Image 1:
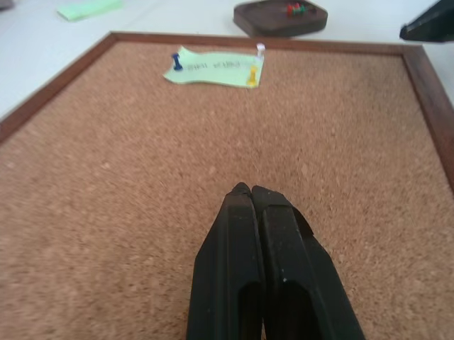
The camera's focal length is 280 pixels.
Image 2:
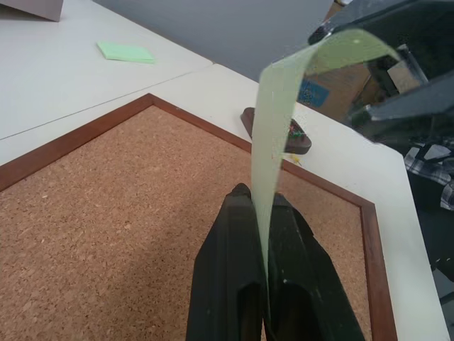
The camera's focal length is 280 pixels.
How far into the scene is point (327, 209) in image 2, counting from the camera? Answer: approximately 27.8 centimetres
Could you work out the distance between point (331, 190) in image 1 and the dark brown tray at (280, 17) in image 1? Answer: approximately 23.8 centimetres
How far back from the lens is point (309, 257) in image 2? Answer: approximately 6.3 centimetres
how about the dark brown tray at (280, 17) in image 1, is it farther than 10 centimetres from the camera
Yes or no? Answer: yes
